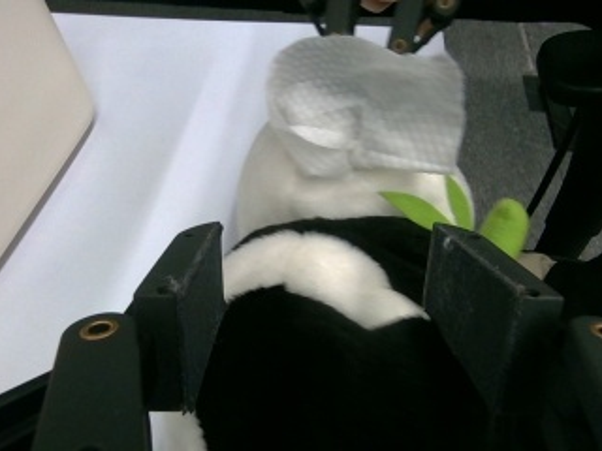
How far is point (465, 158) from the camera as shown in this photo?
47.57 inches

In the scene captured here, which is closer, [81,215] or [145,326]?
[145,326]

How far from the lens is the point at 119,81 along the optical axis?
0.385 meters

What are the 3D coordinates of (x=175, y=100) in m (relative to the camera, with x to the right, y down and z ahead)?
(-0.115, -0.115, 0.372)

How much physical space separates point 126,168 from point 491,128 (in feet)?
3.994

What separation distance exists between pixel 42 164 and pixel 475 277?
0.321m

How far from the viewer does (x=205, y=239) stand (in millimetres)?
93

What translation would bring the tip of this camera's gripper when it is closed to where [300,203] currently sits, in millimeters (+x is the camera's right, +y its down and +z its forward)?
(-7, -17, 69)

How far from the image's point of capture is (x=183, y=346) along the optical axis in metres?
0.073

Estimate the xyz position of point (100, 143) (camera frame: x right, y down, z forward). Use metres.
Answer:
(-0.172, -0.070, 0.345)

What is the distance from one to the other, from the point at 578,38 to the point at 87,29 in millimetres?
480

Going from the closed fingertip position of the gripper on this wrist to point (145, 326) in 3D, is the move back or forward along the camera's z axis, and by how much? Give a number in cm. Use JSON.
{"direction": "back", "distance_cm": 4.3}

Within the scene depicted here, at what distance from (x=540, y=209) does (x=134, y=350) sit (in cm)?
126.3

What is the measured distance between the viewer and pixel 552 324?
0.068 metres

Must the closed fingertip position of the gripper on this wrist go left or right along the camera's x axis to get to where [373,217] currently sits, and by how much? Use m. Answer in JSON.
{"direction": "right", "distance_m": 0.024}

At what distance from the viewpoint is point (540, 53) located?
37.3 centimetres

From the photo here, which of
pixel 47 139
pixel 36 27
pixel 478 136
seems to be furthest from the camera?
pixel 478 136

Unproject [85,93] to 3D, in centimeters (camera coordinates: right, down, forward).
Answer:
(-17.8, -11.0, 33.1)

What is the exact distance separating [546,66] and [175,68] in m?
0.338

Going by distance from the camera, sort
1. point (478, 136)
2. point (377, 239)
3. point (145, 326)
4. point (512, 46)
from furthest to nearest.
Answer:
point (512, 46)
point (478, 136)
point (377, 239)
point (145, 326)

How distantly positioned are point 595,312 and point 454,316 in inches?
13.60

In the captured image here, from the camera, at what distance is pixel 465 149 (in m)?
1.228

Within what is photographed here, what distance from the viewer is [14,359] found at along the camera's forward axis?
0.826 feet

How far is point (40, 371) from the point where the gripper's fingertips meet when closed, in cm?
23.2

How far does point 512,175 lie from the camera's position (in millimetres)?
1178

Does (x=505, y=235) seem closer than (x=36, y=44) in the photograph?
Yes

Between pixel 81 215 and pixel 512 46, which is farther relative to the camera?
pixel 512 46
